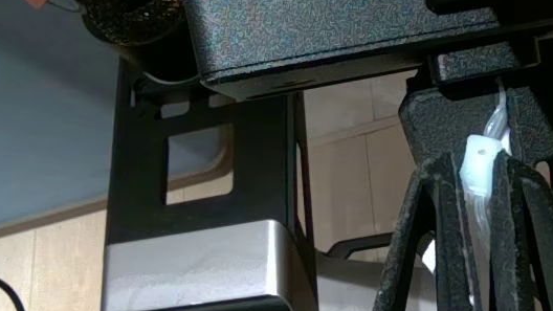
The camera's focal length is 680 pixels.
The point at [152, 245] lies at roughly 19.9 inches from the camera.
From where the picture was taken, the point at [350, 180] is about 51.2 inches away.
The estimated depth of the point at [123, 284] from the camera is 19.8 inches.
